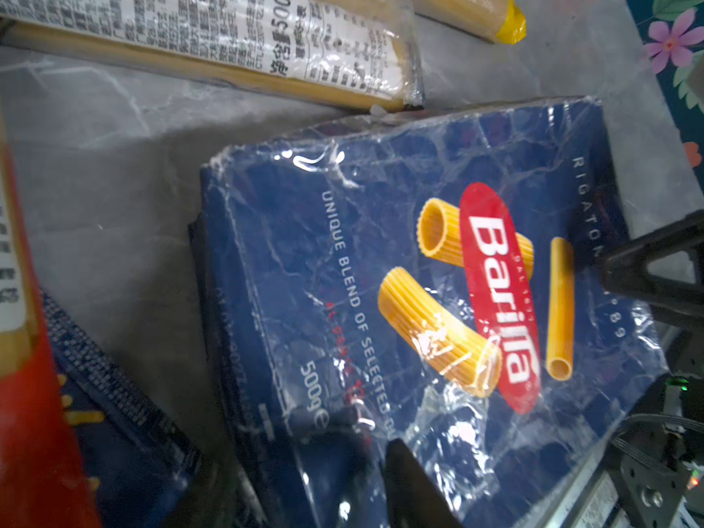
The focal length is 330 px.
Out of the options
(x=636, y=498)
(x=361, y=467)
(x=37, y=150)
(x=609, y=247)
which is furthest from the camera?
(x=636, y=498)

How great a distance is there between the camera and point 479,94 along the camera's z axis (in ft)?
0.809

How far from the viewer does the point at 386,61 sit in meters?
0.173

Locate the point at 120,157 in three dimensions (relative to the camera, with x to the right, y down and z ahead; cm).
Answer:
(-9.5, -4.1, 12.7)

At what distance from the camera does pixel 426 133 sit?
12.3 centimetres

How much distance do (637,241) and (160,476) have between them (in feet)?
0.656

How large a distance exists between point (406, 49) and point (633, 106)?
306 millimetres

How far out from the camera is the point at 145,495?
0.091 m

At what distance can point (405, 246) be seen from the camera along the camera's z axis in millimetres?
114

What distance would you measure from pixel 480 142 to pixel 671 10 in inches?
20.41

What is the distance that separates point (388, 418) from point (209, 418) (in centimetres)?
7.8

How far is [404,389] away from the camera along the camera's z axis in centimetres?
10.5

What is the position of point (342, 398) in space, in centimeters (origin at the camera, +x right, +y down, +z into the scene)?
(-0.3, 3.5, 9.2)

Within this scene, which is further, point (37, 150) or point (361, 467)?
point (37, 150)

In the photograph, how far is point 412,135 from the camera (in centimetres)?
11.9

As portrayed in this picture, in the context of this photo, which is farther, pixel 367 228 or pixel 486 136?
pixel 486 136

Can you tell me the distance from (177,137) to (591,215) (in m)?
0.197

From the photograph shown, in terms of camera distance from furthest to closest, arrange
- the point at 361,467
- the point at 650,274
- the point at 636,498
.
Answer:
the point at 636,498
the point at 650,274
the point at 361,467

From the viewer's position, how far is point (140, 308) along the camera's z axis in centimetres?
12.3

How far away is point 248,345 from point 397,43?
0.163 m

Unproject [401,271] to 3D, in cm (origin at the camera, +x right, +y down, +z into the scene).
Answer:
(1.5, 0.3, 11.2)

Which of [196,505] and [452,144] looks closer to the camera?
[196,505]

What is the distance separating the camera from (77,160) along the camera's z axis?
119mm
